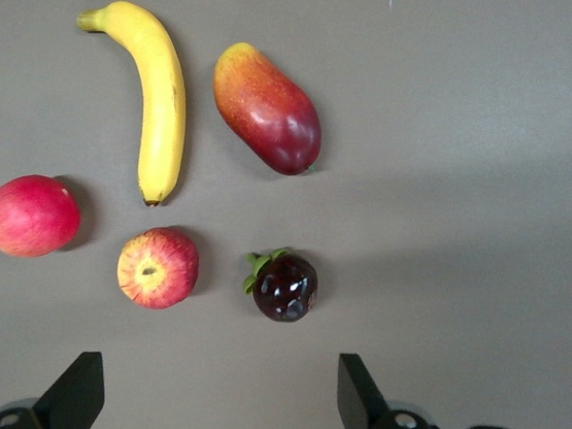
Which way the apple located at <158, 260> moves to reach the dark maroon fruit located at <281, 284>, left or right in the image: right.
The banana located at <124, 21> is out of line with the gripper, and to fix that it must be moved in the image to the right.
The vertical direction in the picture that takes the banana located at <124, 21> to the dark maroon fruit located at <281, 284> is down.
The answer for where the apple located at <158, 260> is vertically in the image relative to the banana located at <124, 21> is down.
